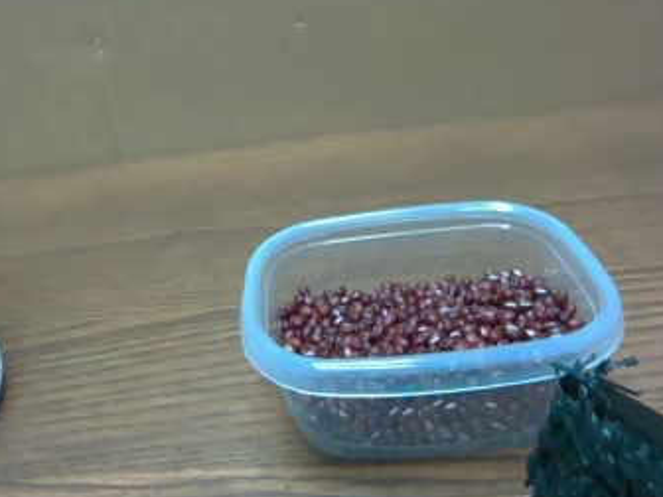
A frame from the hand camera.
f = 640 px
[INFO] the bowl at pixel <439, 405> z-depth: 10 inches.
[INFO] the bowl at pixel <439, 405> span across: 6 inches.
